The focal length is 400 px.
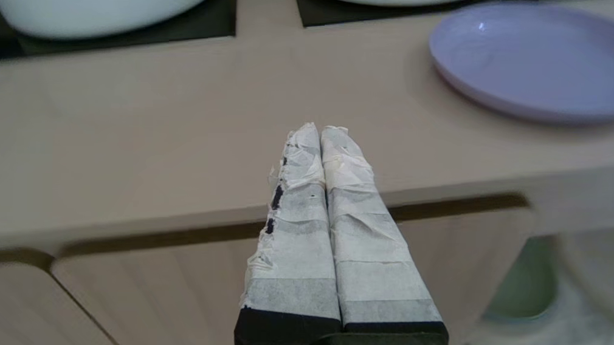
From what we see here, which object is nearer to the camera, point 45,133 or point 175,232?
point 175,232

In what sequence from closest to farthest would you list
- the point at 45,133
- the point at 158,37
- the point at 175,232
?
the point at 175,232 < the point at 45,133 < the point at 158,37

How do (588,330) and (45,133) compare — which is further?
(588,330)

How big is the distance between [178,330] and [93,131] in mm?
212

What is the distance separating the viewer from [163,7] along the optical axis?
0.49m

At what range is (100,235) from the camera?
29.0 cm

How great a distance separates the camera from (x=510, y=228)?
334 mm

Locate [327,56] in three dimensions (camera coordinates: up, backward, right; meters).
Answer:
(0.128, -0.434, 0.022)

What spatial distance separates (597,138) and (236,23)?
40.7 cm

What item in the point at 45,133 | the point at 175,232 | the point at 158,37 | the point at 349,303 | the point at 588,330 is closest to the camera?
the point at 349,303

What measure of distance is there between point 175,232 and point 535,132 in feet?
0.99

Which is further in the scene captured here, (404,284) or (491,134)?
(491,134)

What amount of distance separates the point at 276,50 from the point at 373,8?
15.6 centimetres

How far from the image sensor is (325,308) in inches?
3.04

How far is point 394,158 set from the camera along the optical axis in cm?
31.7

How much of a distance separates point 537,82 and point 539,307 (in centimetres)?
45.9

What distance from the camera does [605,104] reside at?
1.127ft

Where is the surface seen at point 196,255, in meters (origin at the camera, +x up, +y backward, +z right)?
(-0.066, -0.311, -0.088)

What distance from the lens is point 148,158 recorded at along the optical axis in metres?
0.33

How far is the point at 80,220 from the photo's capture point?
0.935 feet

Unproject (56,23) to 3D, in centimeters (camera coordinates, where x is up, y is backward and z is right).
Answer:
(18.6, -46.8, -31.2)

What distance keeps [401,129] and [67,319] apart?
0.35m

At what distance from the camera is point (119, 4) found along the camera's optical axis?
462mm
